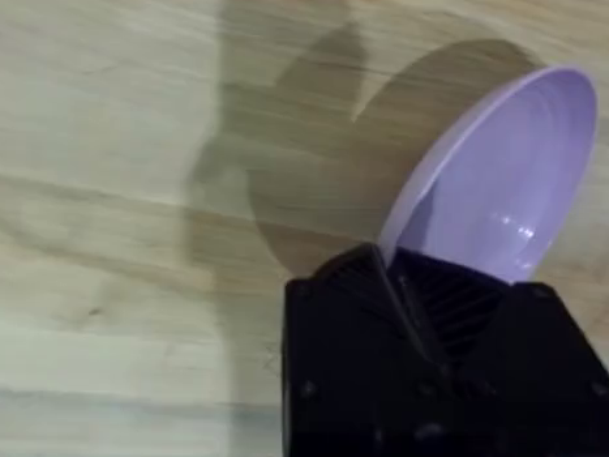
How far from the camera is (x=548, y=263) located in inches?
13.20

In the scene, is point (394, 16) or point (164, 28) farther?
point (394, 16)

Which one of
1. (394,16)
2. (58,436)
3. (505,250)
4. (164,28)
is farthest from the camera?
(58,436)

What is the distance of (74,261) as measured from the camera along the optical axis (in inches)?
10.11

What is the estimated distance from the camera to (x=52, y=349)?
275 millimetres

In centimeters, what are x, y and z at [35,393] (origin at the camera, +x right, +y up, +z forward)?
(-16.7, -10.3, 28.4)

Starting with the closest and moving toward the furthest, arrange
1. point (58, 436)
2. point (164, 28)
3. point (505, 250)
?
point (164, 28) → point (505, 250) → point (58, 436)

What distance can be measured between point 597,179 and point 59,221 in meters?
0.327

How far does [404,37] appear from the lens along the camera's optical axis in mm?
251

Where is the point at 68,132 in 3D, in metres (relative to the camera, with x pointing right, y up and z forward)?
(-0.118, 0.048, 0.230)

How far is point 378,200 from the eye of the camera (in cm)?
28.7

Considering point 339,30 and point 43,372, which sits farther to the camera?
point 43,372

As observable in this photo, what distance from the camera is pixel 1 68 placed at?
212 mm

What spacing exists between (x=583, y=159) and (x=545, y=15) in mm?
82

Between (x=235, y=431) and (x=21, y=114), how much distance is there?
9.64 inches

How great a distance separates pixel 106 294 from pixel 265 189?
0.364ft

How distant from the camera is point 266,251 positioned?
0.283 meters

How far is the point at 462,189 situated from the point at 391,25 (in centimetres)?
9.1

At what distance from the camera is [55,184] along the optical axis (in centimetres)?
23.8

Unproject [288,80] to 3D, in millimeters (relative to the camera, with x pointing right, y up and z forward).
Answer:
(-8, 76, 246)

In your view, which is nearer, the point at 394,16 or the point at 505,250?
the point at 394,16

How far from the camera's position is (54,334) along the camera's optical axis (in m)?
0.271

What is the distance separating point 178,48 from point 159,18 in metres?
0.015
